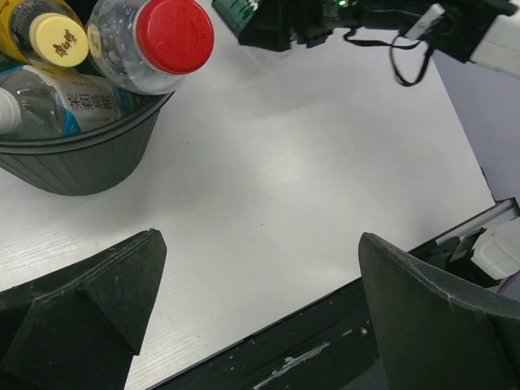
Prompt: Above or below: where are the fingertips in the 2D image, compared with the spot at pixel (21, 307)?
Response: Above.

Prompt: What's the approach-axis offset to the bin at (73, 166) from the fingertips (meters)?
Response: 0.129 m.

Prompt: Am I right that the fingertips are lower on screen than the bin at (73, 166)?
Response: Yes.

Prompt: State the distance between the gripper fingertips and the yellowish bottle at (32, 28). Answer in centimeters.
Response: 18.9 cm.

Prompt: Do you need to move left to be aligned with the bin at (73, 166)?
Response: Yes.

